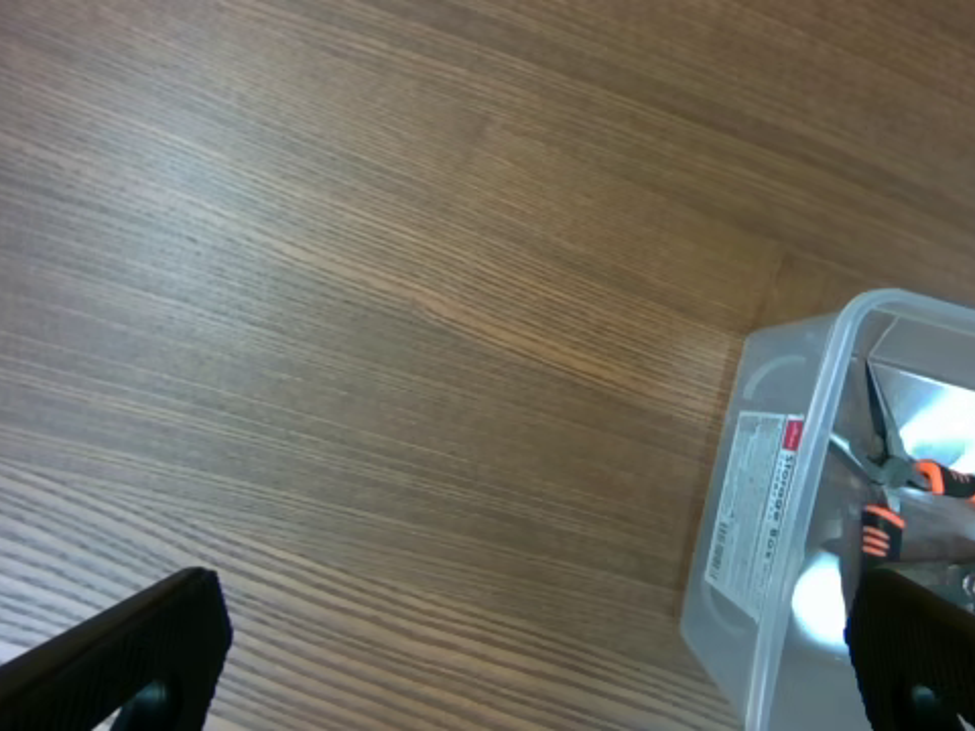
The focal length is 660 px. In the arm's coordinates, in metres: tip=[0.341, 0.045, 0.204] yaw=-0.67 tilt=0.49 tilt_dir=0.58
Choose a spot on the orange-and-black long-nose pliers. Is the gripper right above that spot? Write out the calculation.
Orange-and-black long-nose pliers: pixel (892, 470)
Spot straight below the gripper: (464, 443)
Gap right in the image ≈ 0.216 m
Gap up in the image ≈ -0.015 m
Image right, in the arm's axes = (cos(yaw), sin(yaw)) = (cos(-0.67), sin(-0.67)) = (0.784, -0.621)
Image up, in the arm's axes = (-sin(yaw), cos(yaw)) = (0.621, 0.784)
Move = gap right * image right + gap up * image up = 0.216 * (0.784, -0.621) + (-0.015) * (0.621, 0.784) = (0.160, -0.146) m
Target = tip + move = (0.341, 0.045) + (0.160, -0.146) = (0.501, -0.101) m
Distance to move = sqrt(0.160^2 + (-0.146)^2) = 0.217 m
Lined up (within 0.02 m)? 0.217 >= 0.02, so no
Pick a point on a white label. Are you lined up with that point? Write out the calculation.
White label: pixel (766, 443)
Spot straight below the gripper: (464, 443)
Gap right in the image ≈ 0.123 m
Gap up in the image ≈ 0.004 m
Image right, in the arm's axes = (cos(yaw), sin(yaw)) = (cos(-0.67), sin(-0.67)) = (0.784, -0.621)
Image up, in the arm's axes = (-sin(yaw), cos(yaw)) = (0.621, 0.784)
Move = gap right * image right + gap up * image up = 0.123 * (0.784, -0.621) + 0.004 * (0.621, 0.784) = (0.099, -0.073) m
Target = tip + move = (0.341, 0.045) + (0.099, -0.073) = (0.440, -0.028) m
Distance to move = sqrt(0.099^2 + (-0.073)^2) = 0.123 m
Lined up (within 0.02 m)? 0.123 >= 0.02, so no
